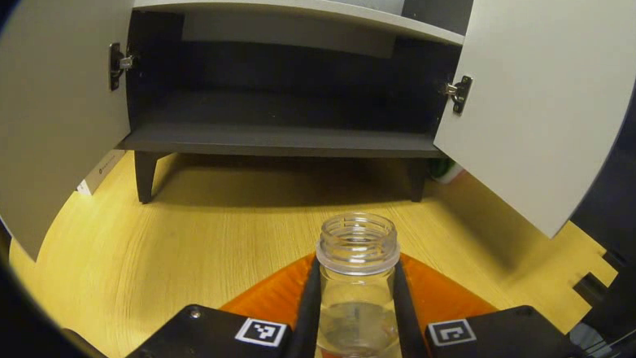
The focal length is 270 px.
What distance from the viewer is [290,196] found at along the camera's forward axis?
16.20 inches

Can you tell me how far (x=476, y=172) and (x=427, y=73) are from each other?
0.217 m

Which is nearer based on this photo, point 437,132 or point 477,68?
point 477,68

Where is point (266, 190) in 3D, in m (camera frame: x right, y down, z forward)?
(-0.084, 0.023, 0.418)

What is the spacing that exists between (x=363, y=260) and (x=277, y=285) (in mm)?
45

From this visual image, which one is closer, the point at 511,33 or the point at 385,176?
the point at 511,33

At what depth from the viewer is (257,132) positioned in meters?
0.337

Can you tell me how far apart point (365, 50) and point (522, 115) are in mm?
401

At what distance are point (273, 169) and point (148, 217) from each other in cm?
24.1

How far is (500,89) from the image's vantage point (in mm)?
233

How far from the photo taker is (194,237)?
1.034 feet

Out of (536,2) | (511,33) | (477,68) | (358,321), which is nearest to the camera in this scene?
(358,321)

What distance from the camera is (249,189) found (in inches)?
16.29

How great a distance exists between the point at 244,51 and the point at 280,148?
1.004 ft

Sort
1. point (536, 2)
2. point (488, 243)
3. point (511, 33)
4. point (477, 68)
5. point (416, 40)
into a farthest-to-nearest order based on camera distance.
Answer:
point (416, 40)
point (488, 243)
point (477, 68)
point (511, 33)
point (536, 2)

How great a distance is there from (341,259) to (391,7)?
0.611 meters

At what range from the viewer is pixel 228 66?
46.6 centimetres

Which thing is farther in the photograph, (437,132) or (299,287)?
(437,132)

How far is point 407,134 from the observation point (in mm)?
389

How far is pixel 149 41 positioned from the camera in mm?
264

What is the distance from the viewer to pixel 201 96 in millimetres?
425

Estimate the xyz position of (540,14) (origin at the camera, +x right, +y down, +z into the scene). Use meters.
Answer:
(0.237, -0.198, 0.146)

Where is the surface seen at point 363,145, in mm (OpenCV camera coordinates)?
(61, -51, 344)
